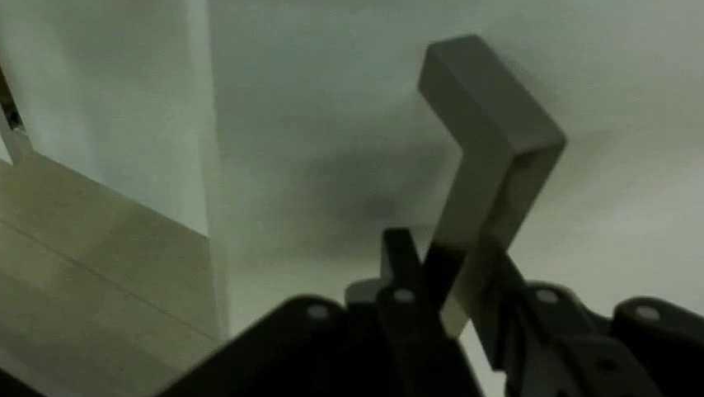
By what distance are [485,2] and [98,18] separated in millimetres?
635

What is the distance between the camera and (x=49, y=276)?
3.104ft

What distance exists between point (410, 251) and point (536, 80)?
0.057 meters

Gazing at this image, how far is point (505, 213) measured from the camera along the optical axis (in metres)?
0.137

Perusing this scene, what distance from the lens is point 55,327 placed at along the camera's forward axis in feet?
2.949

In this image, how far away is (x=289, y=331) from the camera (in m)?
0.113

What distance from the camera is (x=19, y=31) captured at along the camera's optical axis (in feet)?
2.507

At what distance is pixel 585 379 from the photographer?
9.6 cm

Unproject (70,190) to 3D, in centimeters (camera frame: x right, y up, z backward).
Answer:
(-49.4, 1.4, -104.2)

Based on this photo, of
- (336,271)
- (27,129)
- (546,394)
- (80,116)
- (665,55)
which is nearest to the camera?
(546,394)

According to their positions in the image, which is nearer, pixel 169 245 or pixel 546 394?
pixel 546 394

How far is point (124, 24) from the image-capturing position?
2.175 ft

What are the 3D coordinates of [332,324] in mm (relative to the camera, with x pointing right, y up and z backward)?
(-4, -24, -117)

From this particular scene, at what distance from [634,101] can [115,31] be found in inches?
25.08

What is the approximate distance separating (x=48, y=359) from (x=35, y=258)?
0.585 ft

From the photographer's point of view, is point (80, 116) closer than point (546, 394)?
No

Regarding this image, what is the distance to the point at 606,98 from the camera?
6.55 inches

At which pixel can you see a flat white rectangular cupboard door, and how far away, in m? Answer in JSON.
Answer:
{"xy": [686, 70], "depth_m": 0.161}
